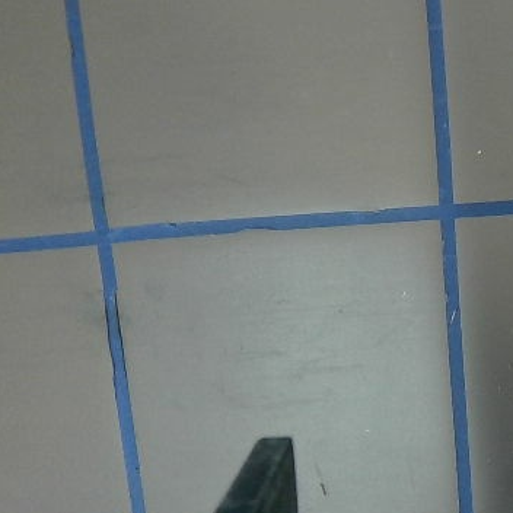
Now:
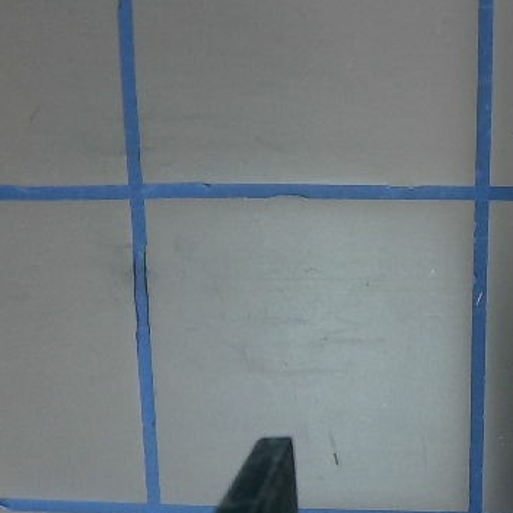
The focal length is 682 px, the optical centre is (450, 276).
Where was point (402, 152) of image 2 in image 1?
[365, 177]
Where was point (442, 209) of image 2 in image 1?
[408, 230]
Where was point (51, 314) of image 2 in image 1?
[26, 366]
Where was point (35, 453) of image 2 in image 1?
[19, 508]
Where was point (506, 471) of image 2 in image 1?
[494, 487]
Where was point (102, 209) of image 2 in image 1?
[70, 257]
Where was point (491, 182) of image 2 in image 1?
[455, 200]
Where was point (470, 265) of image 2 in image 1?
[441, 284]
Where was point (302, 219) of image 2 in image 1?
[270, 251]
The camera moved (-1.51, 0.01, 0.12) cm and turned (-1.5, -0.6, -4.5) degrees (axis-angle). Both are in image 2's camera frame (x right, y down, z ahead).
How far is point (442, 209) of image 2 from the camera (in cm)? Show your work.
Match in image 1: (408, 230)
Lens distortion: small
Without the rotation = (408, 230) rotated by (1.5, 0.6, 4.5) degrees = (420, 209)
Parallax in x = 420 - 442 = -22 px
Pixels from centre = 420 - 450 = -30 px
Depth = (focal length * move right - pixels from centre * move ahead) / parallax = (682 * (-1.51) - (-30) * 0.12) / (-22) = (-1029.82 - (-3.6)) / (-22) = -1026.22 / (-22) = 46.6 cm
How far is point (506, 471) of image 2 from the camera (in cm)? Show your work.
Match in image 1: (494, 487)
Lens distortion: small
Without the rotation = (494, 487) rotated by (1.5, 0.6, 4.5) degrees = (485, 471)
Parallax in x = 485 - 506 = -21 px
Pixels from centre = 485 - 450 = 35 px
Depth = (focal length * move right - pixels from centre * move ahead) / parallax = (682 * (-1.51) - 35 * 0.12) / (-21) = (-1029.82 - 4.2) / (-21) = -1034.02 / (-21) = 49.2 cm
